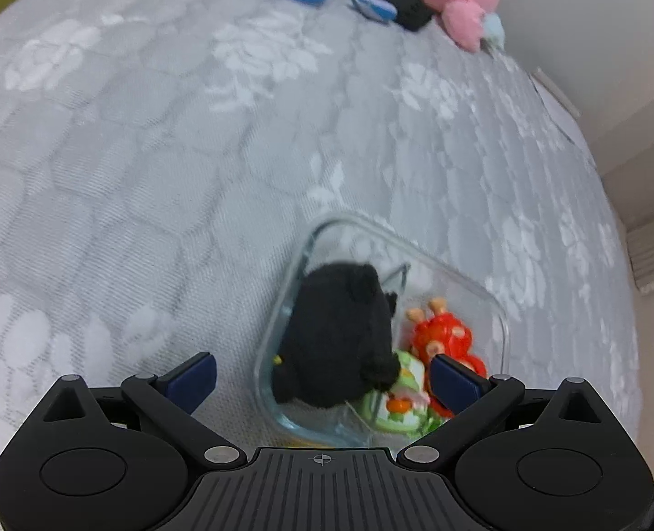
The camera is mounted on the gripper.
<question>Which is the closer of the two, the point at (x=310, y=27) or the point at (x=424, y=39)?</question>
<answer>the point at (x=310, y=27)</answer>
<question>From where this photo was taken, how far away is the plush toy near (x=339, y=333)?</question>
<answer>0.176 metres</answer>
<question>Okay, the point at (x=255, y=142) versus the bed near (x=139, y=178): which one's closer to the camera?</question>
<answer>the bed near (x=139, y=178)</answer>
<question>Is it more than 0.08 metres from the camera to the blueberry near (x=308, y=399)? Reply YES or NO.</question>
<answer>I don't see a blueberry.</answer>
